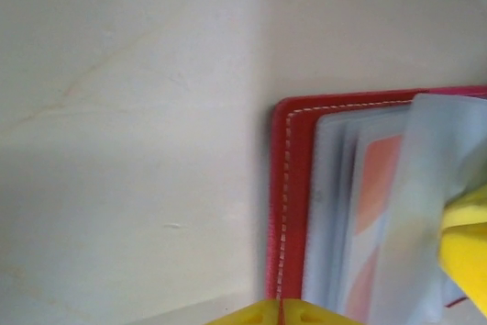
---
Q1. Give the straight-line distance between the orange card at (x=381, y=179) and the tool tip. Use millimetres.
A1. 53

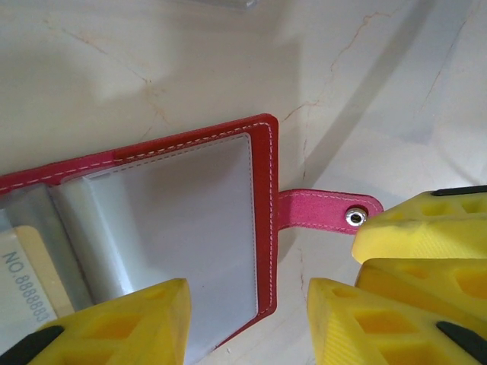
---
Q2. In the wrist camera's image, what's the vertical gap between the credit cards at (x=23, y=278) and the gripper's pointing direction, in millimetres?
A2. 21 up

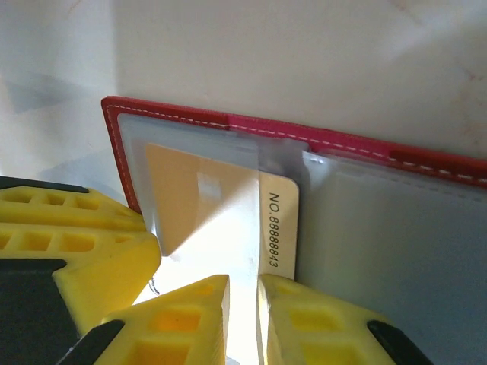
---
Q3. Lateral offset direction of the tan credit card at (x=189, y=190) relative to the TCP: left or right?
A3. left

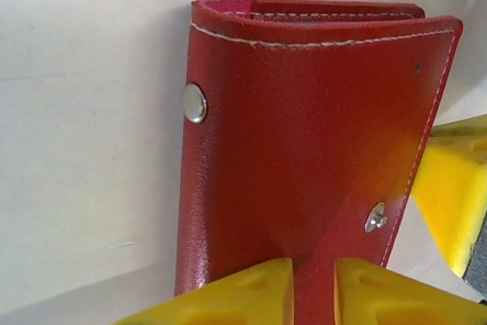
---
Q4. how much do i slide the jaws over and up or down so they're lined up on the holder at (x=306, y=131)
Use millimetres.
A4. 2 left and 36 up

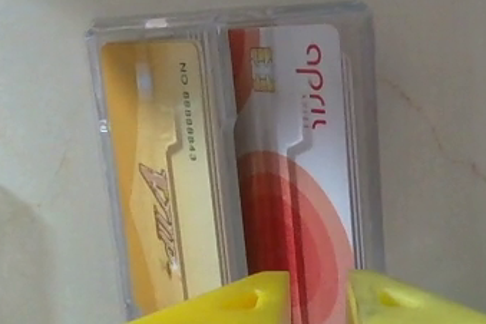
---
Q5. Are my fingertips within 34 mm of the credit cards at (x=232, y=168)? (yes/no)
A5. no

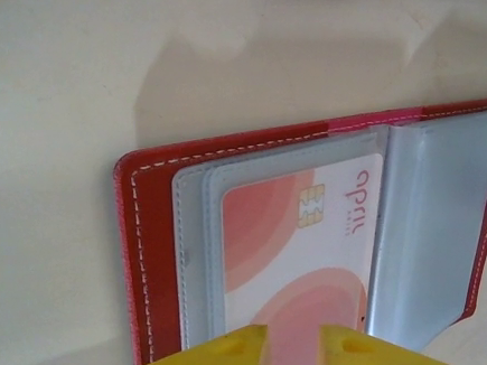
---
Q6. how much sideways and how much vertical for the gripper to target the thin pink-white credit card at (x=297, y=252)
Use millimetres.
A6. 1 right and 4 up

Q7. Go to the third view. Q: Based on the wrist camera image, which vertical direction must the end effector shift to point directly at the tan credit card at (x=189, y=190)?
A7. up

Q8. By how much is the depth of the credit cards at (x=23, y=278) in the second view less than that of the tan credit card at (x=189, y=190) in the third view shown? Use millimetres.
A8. 27

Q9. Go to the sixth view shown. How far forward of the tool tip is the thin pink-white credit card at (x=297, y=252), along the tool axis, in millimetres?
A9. 29

